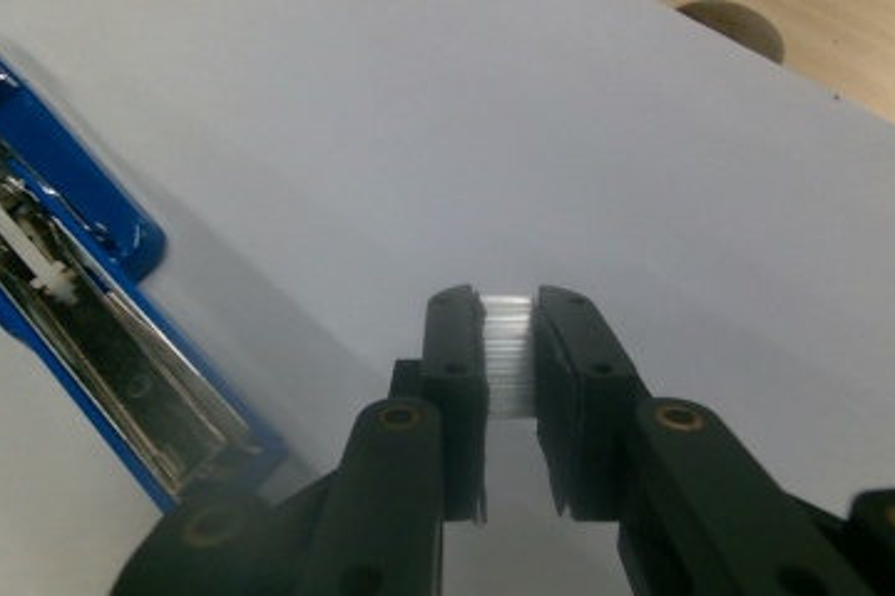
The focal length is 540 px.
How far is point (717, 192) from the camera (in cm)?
16.6
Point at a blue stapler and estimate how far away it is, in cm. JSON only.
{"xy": [45, 242], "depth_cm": 13.4}
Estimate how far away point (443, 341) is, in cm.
8.2
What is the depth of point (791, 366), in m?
0.14
